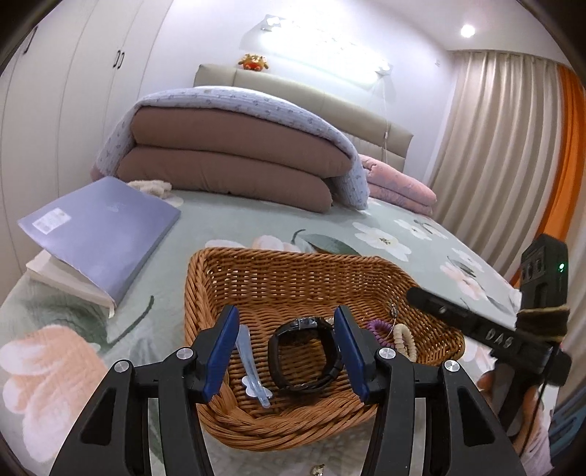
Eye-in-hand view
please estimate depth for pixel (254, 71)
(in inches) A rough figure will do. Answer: 49 in
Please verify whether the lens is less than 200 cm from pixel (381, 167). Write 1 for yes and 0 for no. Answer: 1
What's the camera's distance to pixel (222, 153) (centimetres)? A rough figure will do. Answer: 52 cm
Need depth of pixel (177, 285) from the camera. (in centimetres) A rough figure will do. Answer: 25 cm
